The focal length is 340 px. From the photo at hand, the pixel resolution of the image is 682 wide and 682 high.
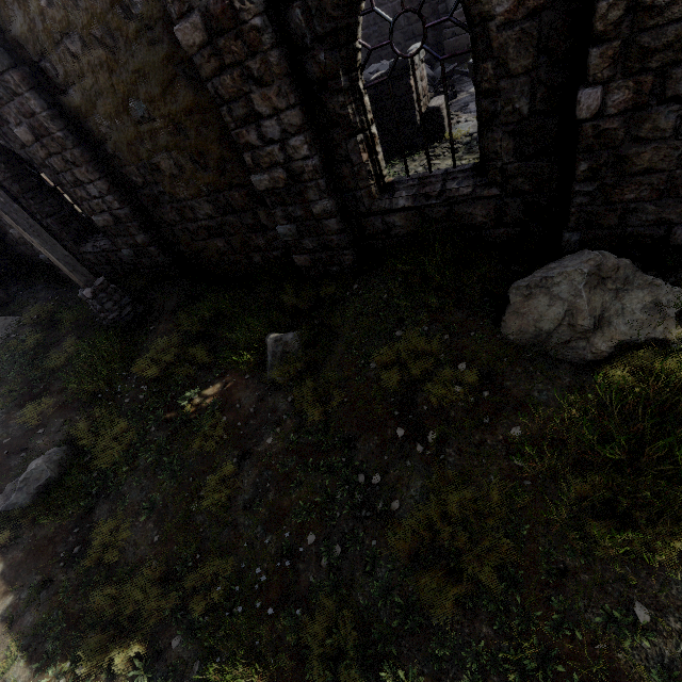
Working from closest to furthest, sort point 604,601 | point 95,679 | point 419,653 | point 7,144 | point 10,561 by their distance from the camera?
1. point 604,601
2. point 419,653
3. point 95,679
4. point 10,561
5. point 7,144

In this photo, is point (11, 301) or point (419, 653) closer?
point (419, 653)

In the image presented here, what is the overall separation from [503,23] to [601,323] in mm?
3349

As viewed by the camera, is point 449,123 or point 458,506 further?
point 449,123

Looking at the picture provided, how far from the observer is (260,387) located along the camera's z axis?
6.14 metres

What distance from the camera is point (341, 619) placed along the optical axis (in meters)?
3.36

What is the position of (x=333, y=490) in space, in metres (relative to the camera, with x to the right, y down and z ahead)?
(-0.10, 1.94, 4.43)

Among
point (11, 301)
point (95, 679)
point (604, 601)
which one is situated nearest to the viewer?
point (604, 601)

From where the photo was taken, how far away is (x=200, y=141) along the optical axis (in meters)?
6.05

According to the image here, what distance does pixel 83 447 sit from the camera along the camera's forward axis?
21.4 feet

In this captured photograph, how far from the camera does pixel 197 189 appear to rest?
6941mm

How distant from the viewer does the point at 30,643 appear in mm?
4332

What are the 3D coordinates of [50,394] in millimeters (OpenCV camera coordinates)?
(-6676, 1237, 7840)

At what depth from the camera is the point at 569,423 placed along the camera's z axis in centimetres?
337

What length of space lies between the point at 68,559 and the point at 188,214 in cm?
663

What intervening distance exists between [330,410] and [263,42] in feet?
16.0

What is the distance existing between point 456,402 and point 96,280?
27.0 feet

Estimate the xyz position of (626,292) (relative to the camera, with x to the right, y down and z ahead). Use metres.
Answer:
(3.26, -0.56, 3.90)

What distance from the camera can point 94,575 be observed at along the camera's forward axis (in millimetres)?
4738

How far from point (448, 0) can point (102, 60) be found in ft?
46.6

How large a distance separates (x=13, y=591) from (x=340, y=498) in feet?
16.2

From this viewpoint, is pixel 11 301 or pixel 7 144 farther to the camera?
pixel 11 301

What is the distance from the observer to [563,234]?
4.60 metres
